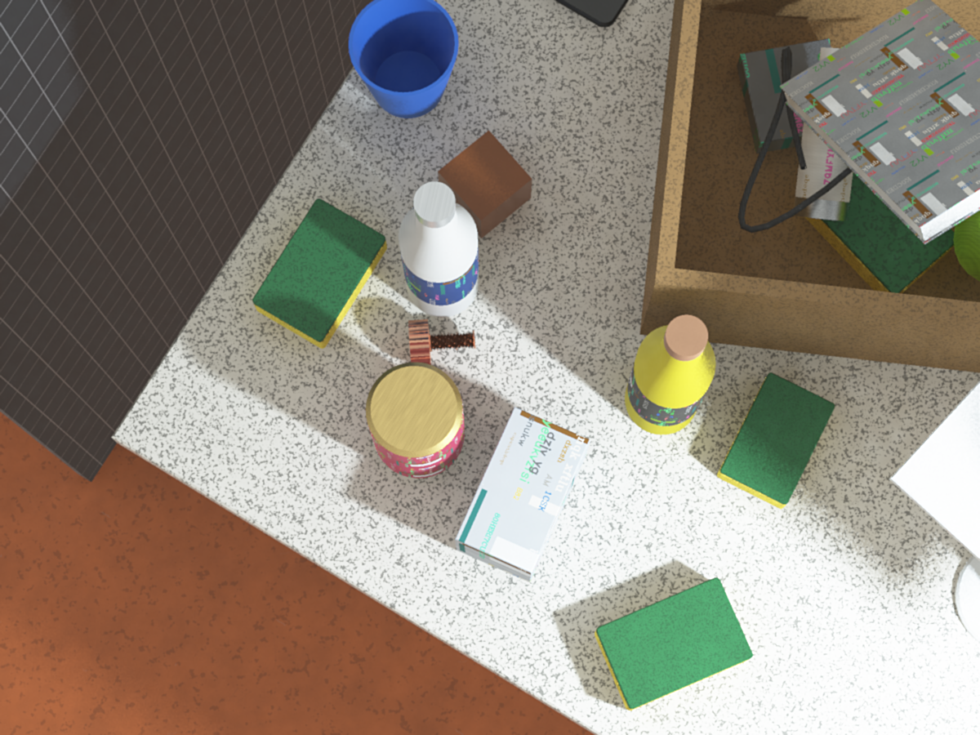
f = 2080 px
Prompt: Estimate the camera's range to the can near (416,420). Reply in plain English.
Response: Somewhere near 1.58 metres.

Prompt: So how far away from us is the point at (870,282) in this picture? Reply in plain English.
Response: 1.70 metres from the camera.

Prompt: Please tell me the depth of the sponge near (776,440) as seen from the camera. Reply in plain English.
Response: I'd say 1.66 metres.

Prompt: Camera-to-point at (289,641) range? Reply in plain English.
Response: It's roughly 2.59 metres from the lens.

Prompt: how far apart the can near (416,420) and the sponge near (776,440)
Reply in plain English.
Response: I get 0.29 metres.

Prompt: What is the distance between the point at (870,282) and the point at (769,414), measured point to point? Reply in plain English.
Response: About 0.14 metres, straight-line.

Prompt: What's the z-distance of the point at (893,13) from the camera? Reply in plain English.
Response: Approximately 1.73 metres.

